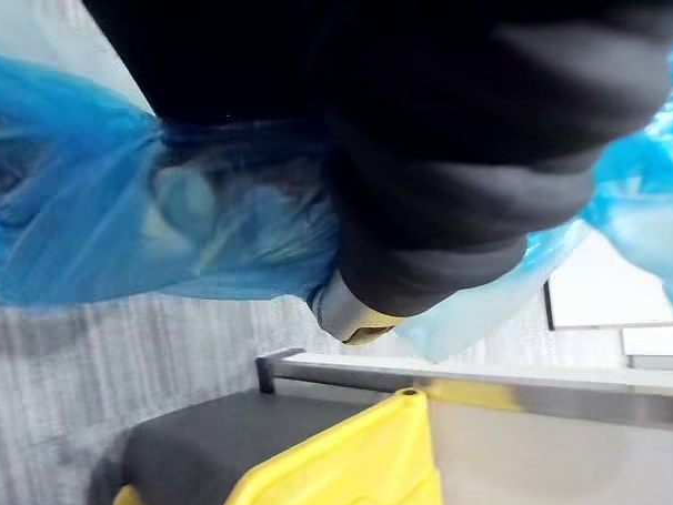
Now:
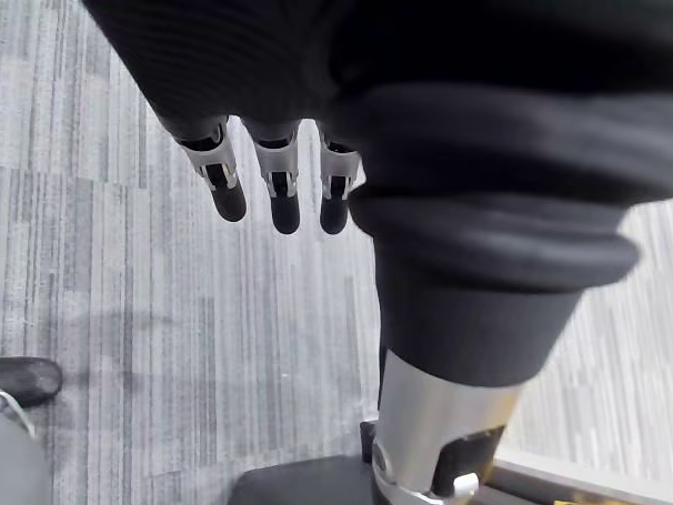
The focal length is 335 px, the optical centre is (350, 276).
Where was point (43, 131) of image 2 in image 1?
out of view
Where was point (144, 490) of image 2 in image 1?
[25, 459]
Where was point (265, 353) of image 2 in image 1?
[147, 306]
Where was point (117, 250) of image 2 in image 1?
out of view
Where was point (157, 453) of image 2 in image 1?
[33, 423]
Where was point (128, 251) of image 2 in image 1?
out of view
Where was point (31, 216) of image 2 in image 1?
out of view
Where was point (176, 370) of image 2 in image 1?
[37, 334]
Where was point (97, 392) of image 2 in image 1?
out of view
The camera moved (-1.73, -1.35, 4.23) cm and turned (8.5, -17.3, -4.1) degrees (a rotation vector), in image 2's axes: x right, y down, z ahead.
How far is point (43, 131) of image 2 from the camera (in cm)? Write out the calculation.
In image 1: out of view, so can't triangulate
Estimated depth: about 50.4 cm
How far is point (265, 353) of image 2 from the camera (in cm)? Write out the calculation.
In image 1: (147, 306)
Lens distortion: small
With the camera's turn undone = (147, 306) rotated by (-8.5, 17.3, 4.1) degrees = (261, 341)
Disparity in y = 341 - 353 = -12 px
Pixels from centre = 341 - 276 = 65 px
Depth = (focal length * move down - pixels from centre * move ahead) / disparity = (335 * (-1.35) - 65 * 4.23) / (-12) = (-452.25 - 274.95) / (-12) = -727.2 / (-12) = 60.6 cm
